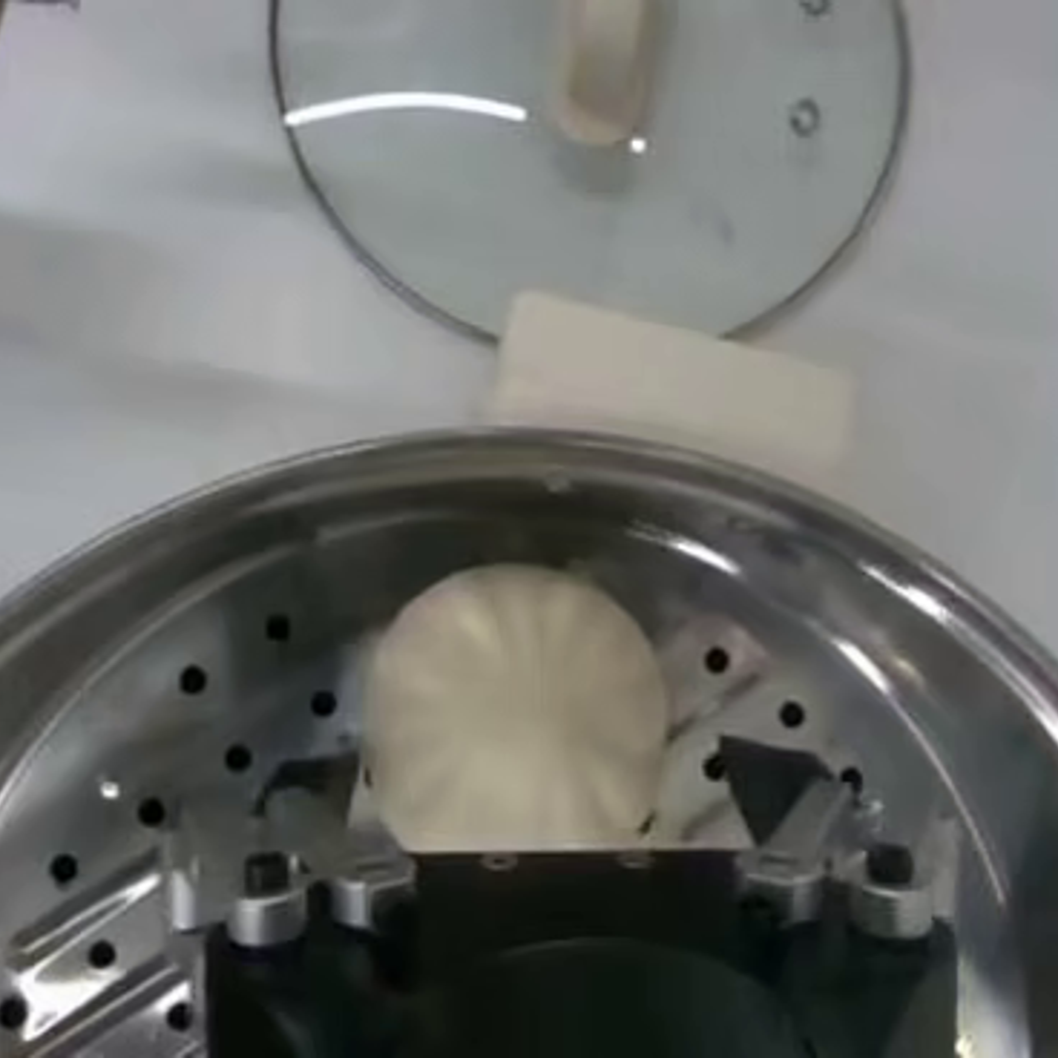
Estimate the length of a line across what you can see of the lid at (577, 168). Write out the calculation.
True span: about 25.8 cm
Opposite edges: (300, 168), (889, 168)
Span in pixels = 889 - 300 = 589 px
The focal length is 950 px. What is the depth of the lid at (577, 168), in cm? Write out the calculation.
Depth = focal length * true span / span in pixels = 950 * 25.8 / 589 = 41.6 cm
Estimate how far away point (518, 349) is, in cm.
20.9
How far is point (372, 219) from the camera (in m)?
0.409
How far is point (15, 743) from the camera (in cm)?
22.0
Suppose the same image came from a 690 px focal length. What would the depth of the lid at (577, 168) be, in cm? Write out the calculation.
Depth = focal length * true span / span in pixels = 690 * 25.8 / 589 = 30.2 cm
